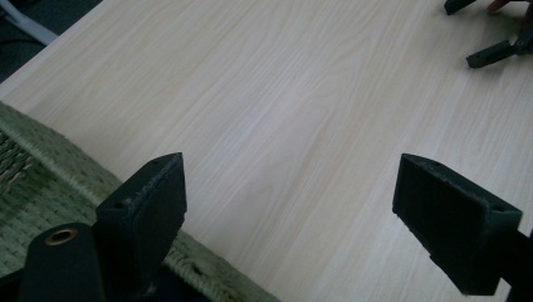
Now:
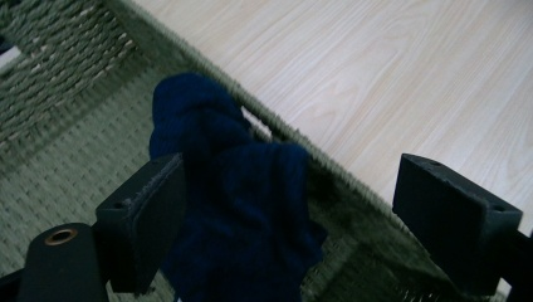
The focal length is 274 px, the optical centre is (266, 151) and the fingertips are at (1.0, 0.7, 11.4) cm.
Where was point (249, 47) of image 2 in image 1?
[178, 124]
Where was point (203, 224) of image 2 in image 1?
out of view
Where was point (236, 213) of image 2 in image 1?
out of view
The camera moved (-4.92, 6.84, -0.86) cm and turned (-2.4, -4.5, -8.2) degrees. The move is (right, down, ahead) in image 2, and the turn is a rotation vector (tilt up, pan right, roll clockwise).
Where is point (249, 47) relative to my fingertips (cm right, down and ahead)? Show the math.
Same point in image 1: (178, 124)
Lens distortion: small
Corrected for the turn = (178, 124) rotated by (2.4, 4.5, 8.2) degrees = (206, 102)
Disparity in y = 102 - 47 = 55 px
Pixels from centre = 102 - 151 = -49 px
Depth = (focal length * move down - pixels from centre * move ahead) / disparity = (274 * 6.84 - (-49) * (-0.86)) / 55 = (1874.16 - 42.14) / 55 = 1832.02 / 55 = 33.3 cm
Right of the camera = (x - centre x) * depth / focal length = (249 - 266) * 33.3 / 274 = -2.1 cm
Down from the camera = (y - centre y) * depth / focal length = (47 - 151) * 33.3 / 274 = -12.6 cm
From the fingertips = (right, down, depth) - fingertips = (-2.1, -12.6, 33.3) - (1.0, 0.7, 11.4) = (-3.1, -13.3, 21.9) cm
Between the fingers? no
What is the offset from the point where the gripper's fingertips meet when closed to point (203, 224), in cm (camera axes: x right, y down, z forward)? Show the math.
Same point in image 1: out of view, so can't triangulate
Depth by eye: about 13.6 cm
Right of the camera = (x - centre x) * depth / focal length = (203 - 266) * 13.6 / 274 = -3.1 cm
Down from the camera = (y - centre y) * depth / focal length = (224 - 151) * 13.6 / 274 = 3.6 cm
From the fingertips = (right, down, depth) - fingertips = (-3.1, 3.6, 13.6) - (1.0, 0.7, 11.4) = (-4.1, 2.9, 2.2) cm
Between the fingers? no
